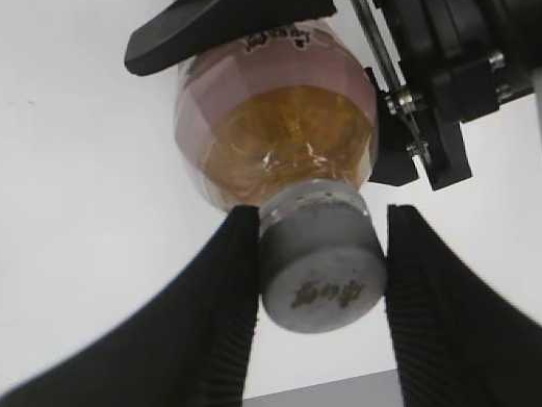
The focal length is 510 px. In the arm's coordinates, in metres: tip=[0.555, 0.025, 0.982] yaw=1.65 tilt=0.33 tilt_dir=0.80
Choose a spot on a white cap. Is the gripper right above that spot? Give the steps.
White cap: at (319, 273)
Where the gripper would land: (325, 248)
Gap right in the picture ~ -0.004 m
Gap up in the picture ~ 0.005 m, ignoring height (the point only appears below the landing spot because of the viewpoint)
Picture right, in the arm's axes = (cos(yaw), sin(yaw)) = (cos(1.65), sin(1.65)) = (-0.079, 0.997)
Picture up, in the arm's axes = (-sin(yaw), cos(yaw)) = (-0.997, -0.079)
Move = gap right * picture right + gap up * picture up = -0.004 * (-0.079, 0.997) + 0.005 * (-0.997, -0.079) = (-0.005, -0.004) m
Target = tip + move = (0.555, 0.025) + (-0.005, -0.004) = (0.550, 0.021) m
Length of the move = sqrt((-0.005)**2 + (-0.004)**2) = 0.006 m
Lined up (within 0.02 m)? 0.006 < 0.02, so yes
